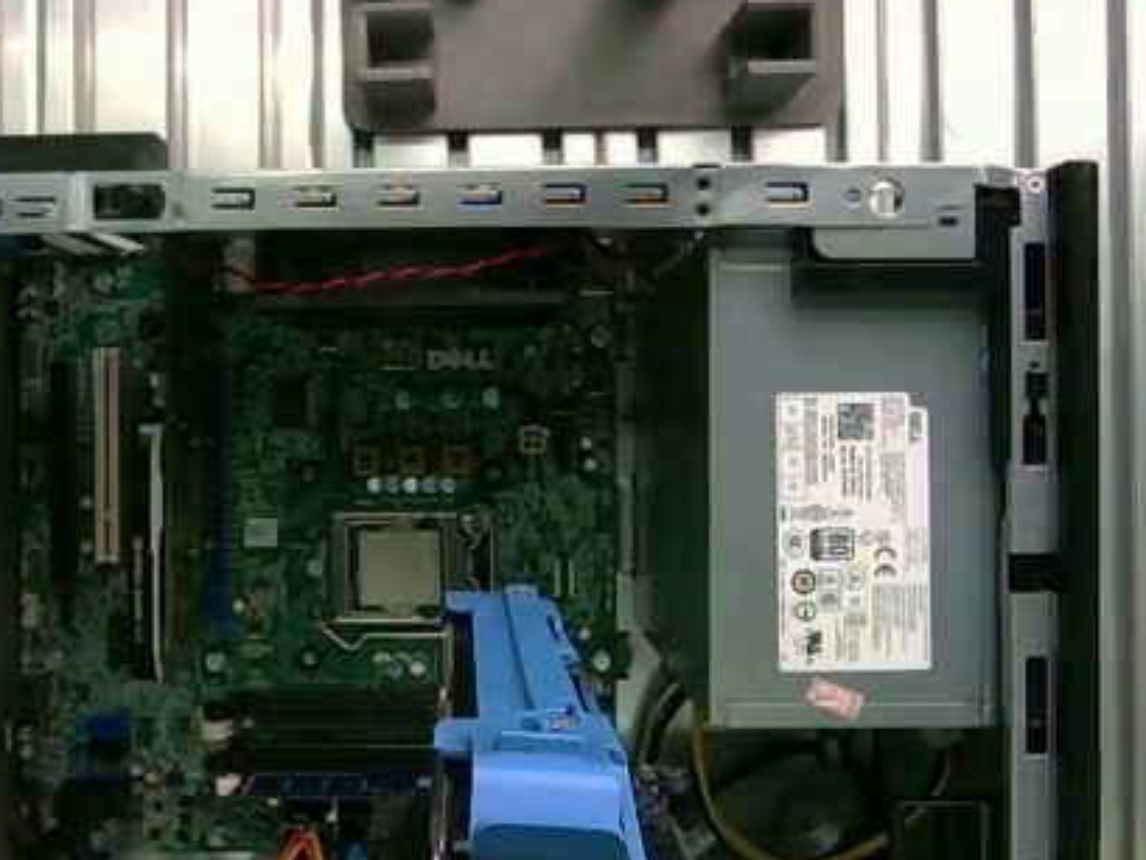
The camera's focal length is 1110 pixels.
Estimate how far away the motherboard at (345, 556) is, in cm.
45.2
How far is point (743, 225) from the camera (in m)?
0.296
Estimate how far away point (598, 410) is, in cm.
44.9
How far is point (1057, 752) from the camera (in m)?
0.295
